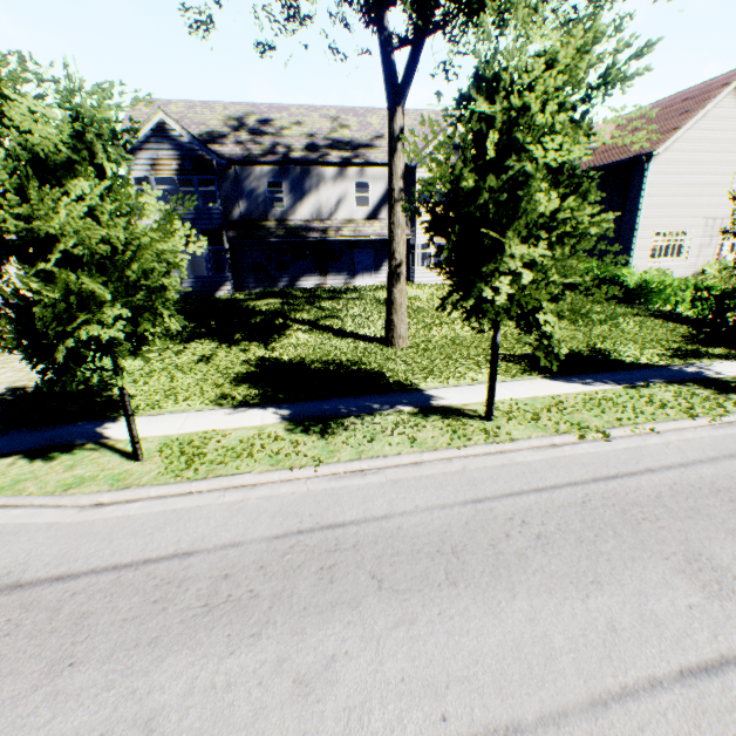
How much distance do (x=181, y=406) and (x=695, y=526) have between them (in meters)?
10.2

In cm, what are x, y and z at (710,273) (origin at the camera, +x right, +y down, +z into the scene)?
(2131, -588, 2343)

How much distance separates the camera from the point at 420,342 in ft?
44.7

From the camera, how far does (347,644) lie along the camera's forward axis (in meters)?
3.75

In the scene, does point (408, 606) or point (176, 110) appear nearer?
point (408, 606)

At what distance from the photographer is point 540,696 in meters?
3.28

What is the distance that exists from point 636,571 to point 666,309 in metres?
17.7

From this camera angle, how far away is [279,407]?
920 cm

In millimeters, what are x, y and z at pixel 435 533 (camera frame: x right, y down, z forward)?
(922, 2273, 5166)

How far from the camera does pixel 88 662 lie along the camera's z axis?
3.63 m

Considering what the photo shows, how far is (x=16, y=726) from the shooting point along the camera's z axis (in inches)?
124

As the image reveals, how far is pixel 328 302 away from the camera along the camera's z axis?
61.1 ft

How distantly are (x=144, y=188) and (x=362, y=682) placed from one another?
696 cm

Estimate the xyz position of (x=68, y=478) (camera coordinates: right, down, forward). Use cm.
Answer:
(-516, 191, 644)

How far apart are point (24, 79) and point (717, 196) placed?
3200cm

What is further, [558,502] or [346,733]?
[558,502]

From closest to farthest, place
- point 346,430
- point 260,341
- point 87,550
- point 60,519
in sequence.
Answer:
1. point 87,550
2. point 60,519
3. point 346,430
4. point 260,341

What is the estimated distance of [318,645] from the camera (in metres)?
3.75

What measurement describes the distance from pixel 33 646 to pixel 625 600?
6.22m

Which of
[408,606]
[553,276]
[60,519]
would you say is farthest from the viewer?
[553,276]

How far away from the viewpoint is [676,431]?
7.78 metres

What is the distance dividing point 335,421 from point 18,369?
10867mm

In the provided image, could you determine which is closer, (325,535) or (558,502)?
(325,535)
